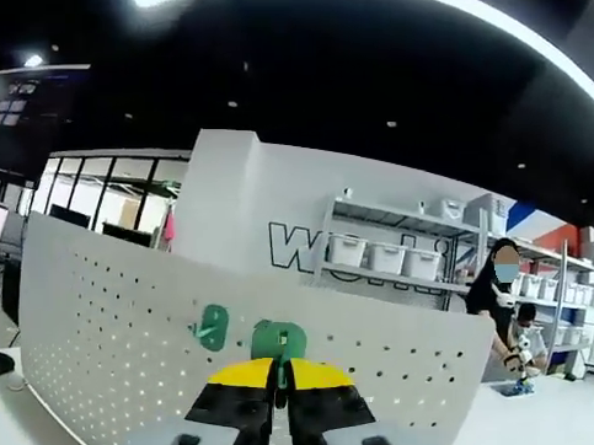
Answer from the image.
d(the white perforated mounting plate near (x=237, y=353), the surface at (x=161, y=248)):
267.7 centimetres
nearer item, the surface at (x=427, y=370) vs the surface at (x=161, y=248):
the surface at (x=427, y=370)
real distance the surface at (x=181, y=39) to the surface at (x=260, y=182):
179.6 centimetres
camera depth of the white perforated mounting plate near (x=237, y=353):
20.8 centimetres
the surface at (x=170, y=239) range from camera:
254.7 centimetres
